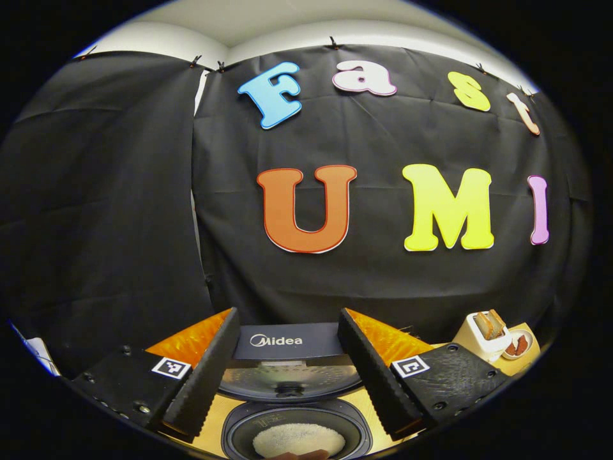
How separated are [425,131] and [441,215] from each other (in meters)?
0.330

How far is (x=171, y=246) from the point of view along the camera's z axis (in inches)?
24.28

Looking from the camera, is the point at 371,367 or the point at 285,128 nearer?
the point at 371,367

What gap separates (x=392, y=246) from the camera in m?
0.575

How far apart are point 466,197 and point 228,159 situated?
879 millimetres

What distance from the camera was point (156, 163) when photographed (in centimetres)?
55.4

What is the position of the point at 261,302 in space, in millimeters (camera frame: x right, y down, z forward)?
(-165, 307, 702)

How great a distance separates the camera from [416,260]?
55.6 centimetres

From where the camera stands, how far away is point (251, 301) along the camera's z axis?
73.2 cm

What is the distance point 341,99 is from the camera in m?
0.601

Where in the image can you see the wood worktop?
(523, 362)

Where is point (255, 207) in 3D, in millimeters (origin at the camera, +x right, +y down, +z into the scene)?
(-179, -89, 699)

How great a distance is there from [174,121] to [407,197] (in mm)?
923

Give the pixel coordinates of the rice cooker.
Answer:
(296, 431)

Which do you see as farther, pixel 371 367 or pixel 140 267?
pixel 140 267

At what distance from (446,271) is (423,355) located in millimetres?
610

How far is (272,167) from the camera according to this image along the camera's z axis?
68.0cm

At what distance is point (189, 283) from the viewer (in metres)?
0.665

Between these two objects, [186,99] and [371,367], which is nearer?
[371,367]
